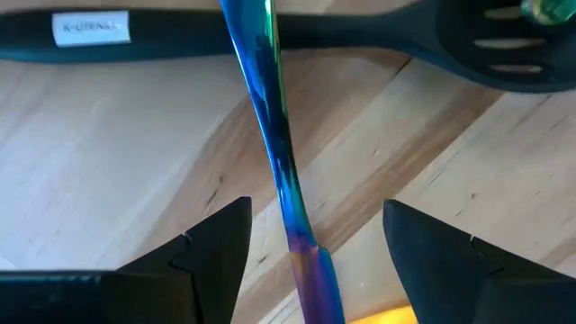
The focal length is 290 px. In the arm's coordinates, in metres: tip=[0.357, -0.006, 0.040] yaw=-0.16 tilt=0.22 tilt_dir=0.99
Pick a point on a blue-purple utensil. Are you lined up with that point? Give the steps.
Blue-purple utensil: at (281, 171)
Where the gripper would land: (306, 196)
Gap right in the picture ≈ -0.011 m
Gap up in the picture ≈ 0.013 m
Picture right, in the arm's axes = (cos(yaw), sin(yaw)) = (cos(-0.16), sin(-0.16)) = (0.987, -0.159)
Picture up, in the arm's axes = (-sin(yaw), cos(yaw)) = (0.159, 0.987)
Move = gap right × picture right + gap up × picture up = -0.011 × (0.987, -0.159) + 0.013 × (0.159, 0.987) = (-0.009, 0.015) m
Goal = tip + move = (0.357, -0.006) + (-0.009, 0.015) = (0.348, 0.009) m
Length of the move = √((-0.009)² + 0.015²) = 0.017 m
Lined up (within 0.02 m)? 0.017 < 0.02, so yes
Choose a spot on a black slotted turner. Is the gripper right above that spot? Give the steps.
Black slotted turner: at (333, 31)
Where the gripper would land: (306, 196)
Gap right in the picture ≈ 0.008 m
Gap up in the picture ≈ 0.068 m
Picture right, in the arm's axes = (cos(yaw), sin(yaw)) = (cos(-0.16), sin(-0.16)) = (0.987, -0.159)
Picture up, in the arm's axes = (-sin(yaw), cos(yaw)) = (0.159, 0.987)
Move = gap right × picture right + gap up × picture up = 0.008 × (0.987, -0.159) + 0.068 × (0.159, 0.987) = (0.019, 0.066) m
Goal = tip + move = (0.357, -0.006) + (0.019, 0.066) = (0.376, 0.060) m
Length of the move = √(0.019² + 0.066²) = 0.069 m
Lined up (within 0.02 m)? 0.069 ≥ 0.02, so no
